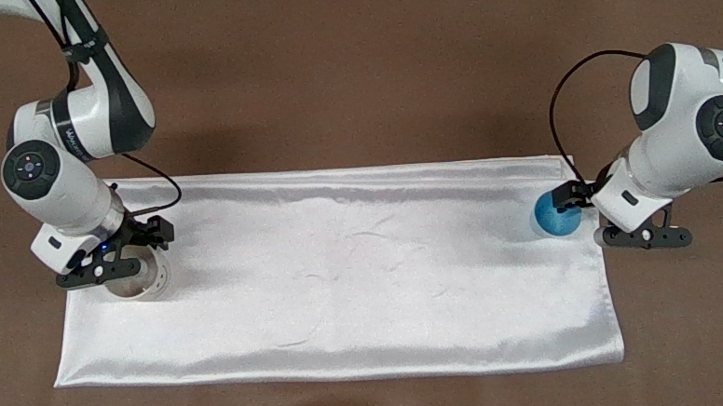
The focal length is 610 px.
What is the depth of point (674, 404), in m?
0.958
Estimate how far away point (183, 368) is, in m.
0.984
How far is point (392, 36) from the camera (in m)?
1.188
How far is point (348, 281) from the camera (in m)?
1.026
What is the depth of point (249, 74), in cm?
117.1
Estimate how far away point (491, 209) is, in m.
1.062
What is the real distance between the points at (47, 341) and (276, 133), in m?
0.513
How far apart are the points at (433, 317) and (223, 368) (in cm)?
34.8
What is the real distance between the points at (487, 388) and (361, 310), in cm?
23.1
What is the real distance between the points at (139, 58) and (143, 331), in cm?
51.2
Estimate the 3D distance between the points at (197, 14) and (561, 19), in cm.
71.2
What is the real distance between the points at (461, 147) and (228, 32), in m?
0.501
